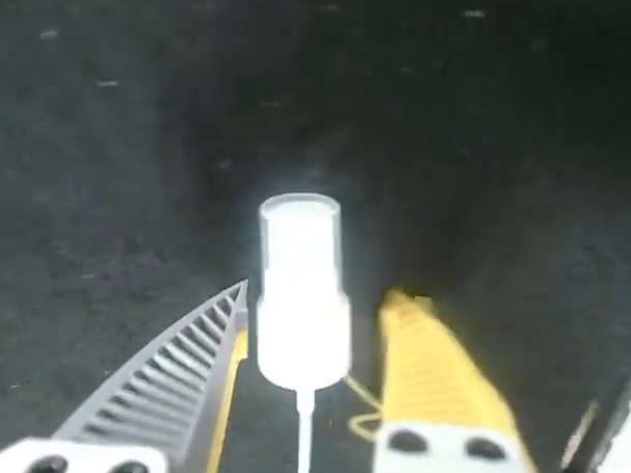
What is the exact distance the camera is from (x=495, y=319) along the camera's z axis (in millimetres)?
141

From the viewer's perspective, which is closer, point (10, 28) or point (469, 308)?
point (10, 28)

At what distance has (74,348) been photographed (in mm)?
150

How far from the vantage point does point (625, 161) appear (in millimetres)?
118

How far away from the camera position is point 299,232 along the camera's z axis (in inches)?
4.79

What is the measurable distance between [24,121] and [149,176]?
1.32 inches

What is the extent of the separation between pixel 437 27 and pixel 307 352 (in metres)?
0.089

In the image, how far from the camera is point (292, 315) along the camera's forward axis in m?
0.130

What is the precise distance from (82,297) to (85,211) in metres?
0.029

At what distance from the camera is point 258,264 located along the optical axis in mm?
135

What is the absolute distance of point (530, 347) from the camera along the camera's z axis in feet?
0.475

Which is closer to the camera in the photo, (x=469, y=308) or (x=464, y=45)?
(x=464, y=45)

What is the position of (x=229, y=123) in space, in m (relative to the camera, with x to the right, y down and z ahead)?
(-0.021, -0.028, 0.117)

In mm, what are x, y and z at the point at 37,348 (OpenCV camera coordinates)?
(-89, 36, 151)

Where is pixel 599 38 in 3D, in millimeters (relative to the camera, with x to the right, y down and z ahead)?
(63, -44, 106)

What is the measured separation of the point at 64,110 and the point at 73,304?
0.191 feet

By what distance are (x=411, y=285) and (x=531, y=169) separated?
0.044 metres

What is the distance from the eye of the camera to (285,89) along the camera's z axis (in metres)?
0.113

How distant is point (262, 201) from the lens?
0.126 meters

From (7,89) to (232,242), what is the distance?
0.221 ft
